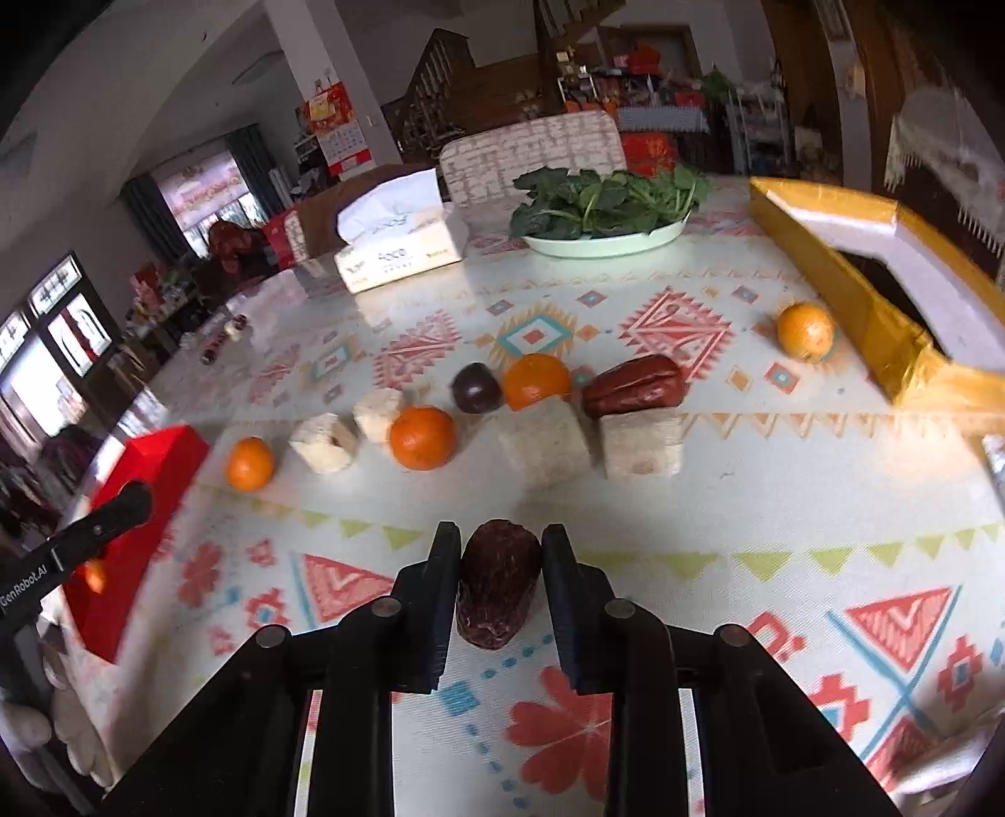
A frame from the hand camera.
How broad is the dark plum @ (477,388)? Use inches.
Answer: 1.0 in.
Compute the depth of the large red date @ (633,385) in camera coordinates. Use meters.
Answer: 0.156 m.
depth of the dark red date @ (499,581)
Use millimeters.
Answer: 106 mm.
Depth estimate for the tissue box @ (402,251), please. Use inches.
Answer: 14.7 in.
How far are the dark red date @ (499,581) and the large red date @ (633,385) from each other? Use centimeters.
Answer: 9.9 cm.
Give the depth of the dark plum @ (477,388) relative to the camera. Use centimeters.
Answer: 19.6 cm.
